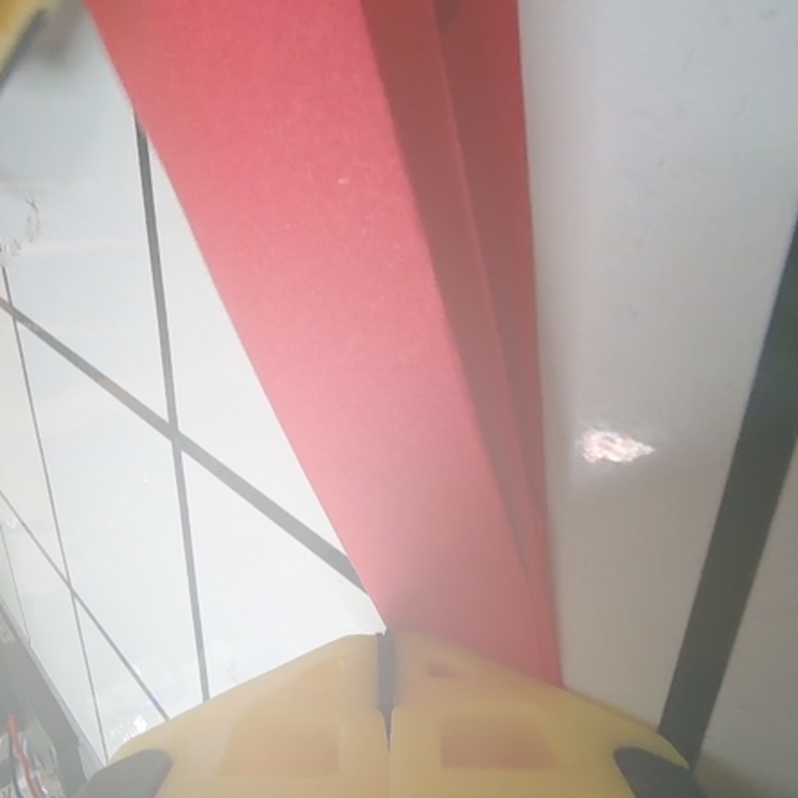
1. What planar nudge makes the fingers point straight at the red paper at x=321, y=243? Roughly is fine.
8 mm left, 55 mm up
